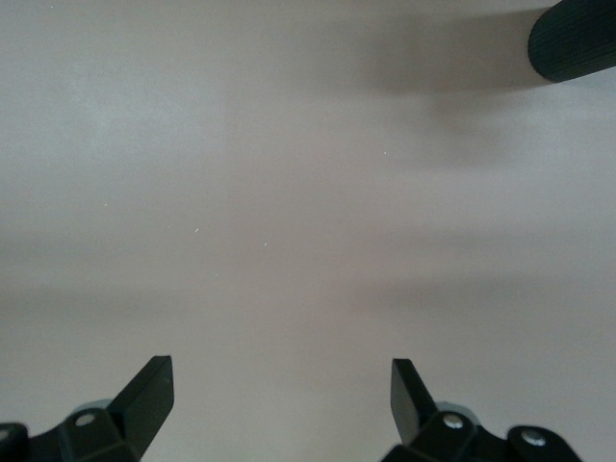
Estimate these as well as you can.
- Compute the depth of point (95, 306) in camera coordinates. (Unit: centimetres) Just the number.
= 54.6
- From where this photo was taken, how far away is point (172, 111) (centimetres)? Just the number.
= 49.6
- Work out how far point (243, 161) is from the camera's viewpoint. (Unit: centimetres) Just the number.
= 51.1
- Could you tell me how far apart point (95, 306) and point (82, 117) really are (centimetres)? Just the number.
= 26.8
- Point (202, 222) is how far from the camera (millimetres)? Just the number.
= 525
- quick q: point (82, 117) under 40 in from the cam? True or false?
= true
